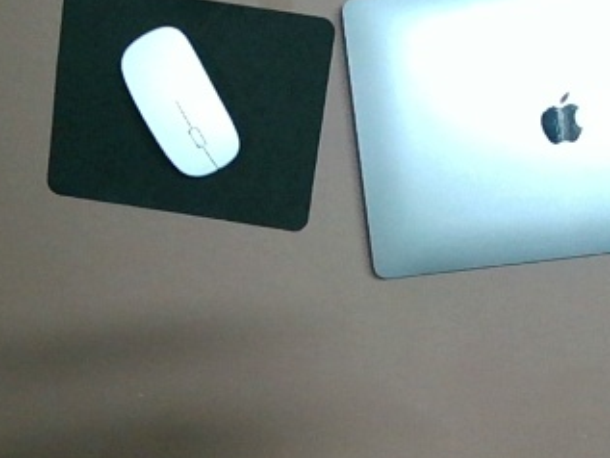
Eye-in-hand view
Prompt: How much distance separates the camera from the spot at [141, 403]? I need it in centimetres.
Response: 61.2 cm

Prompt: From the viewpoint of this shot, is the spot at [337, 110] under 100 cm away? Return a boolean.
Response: true

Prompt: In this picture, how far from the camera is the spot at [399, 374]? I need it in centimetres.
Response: 58.8 cm

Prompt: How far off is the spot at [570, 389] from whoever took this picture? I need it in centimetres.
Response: 57.5 cm

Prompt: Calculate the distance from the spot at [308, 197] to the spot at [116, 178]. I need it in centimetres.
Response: 15.1 cm

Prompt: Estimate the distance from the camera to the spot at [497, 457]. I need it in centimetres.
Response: 58.6 cm

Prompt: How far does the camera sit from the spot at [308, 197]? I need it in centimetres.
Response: 58.2 cm

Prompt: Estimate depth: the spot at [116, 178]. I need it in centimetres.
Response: 59.6 cm

